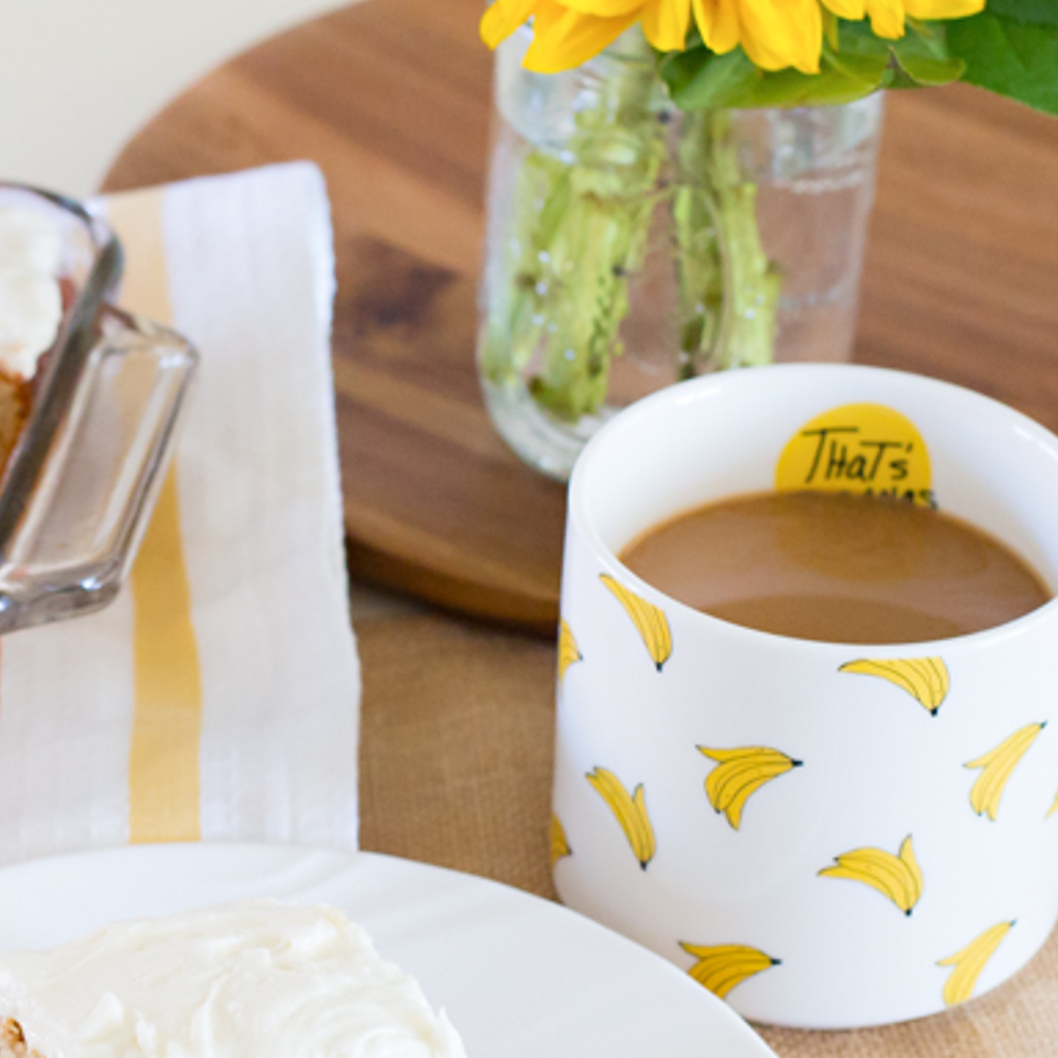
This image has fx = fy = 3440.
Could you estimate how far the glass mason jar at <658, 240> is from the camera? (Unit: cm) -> 69.9 cm
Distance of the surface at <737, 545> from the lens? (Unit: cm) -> 63.9 cm
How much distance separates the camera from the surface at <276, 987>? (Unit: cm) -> 56.3 cm
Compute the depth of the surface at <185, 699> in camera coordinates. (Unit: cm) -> 71.7 cm
